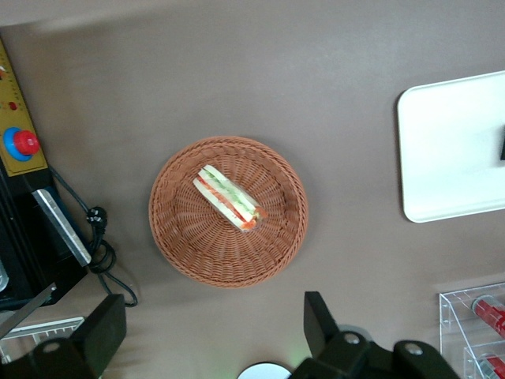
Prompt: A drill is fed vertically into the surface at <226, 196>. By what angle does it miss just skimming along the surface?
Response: 42 degrees.

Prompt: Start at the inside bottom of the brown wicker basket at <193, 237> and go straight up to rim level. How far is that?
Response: 4.8cm.

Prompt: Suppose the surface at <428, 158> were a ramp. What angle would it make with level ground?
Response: 0 degrees.

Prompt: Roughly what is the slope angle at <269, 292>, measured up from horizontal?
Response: 0 degrees.

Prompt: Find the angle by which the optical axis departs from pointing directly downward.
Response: 13 degrees.

